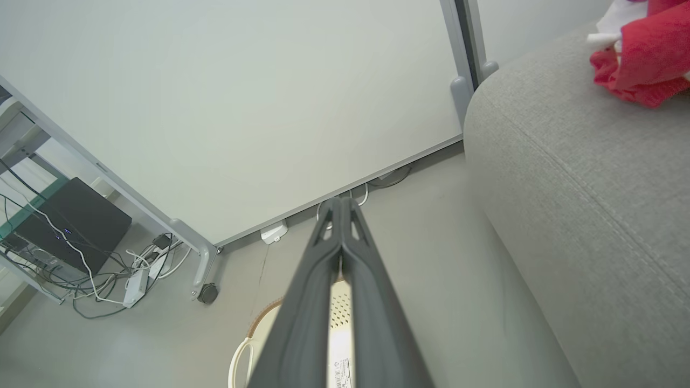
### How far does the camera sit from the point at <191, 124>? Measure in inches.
26.4

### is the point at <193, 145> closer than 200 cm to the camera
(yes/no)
Yes.

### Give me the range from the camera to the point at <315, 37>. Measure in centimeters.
56.8

